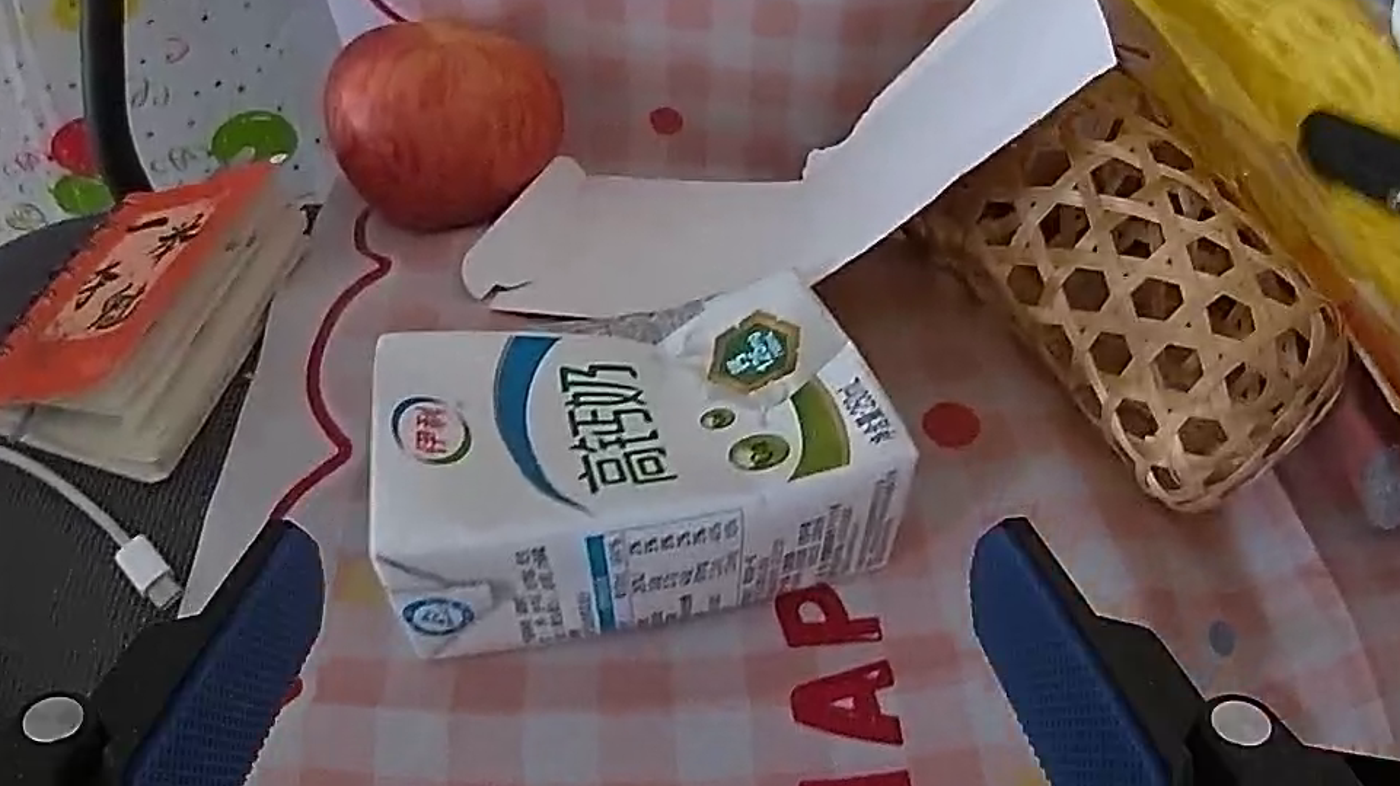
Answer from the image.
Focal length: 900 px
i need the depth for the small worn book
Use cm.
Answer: 19.9cm
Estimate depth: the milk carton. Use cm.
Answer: 17.1cm
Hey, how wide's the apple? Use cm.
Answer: 8.0cm
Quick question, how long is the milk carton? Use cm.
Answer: 10.5cm
